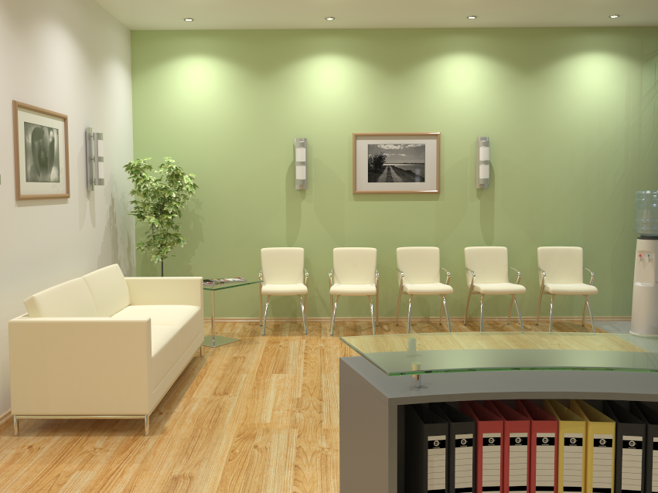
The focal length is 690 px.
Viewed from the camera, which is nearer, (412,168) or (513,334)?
(513,334)

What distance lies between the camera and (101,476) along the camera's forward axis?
147 inches

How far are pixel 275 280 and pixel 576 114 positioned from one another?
389 centimetres

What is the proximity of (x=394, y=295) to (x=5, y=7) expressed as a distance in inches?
198

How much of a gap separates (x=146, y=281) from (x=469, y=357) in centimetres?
491

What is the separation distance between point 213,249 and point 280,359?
2.13 meters

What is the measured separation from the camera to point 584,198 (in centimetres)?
791

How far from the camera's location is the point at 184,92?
7743 mm

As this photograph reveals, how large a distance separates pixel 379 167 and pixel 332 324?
1.90m

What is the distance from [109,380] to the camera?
4.28 metres

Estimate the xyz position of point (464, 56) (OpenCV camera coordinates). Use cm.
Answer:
(153, -216, 776)

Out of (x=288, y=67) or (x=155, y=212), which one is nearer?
(x=155, y=212)

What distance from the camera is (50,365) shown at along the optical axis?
427 centimetres

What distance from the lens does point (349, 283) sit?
767cm

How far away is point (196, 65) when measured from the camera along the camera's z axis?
772 cm

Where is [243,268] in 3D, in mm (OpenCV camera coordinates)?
(-986, 255, 7927)

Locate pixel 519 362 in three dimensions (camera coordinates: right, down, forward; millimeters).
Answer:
(462, 281, 1677)

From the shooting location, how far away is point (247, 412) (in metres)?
4.79

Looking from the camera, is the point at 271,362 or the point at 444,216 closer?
the point at 271,362

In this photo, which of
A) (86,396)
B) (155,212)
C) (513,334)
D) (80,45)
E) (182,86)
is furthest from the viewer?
(182,86)

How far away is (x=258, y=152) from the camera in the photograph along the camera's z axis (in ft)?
25.6

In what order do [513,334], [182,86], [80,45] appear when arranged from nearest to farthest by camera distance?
[513,334]
[80,45]
[182,86]

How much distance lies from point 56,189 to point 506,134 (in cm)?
490
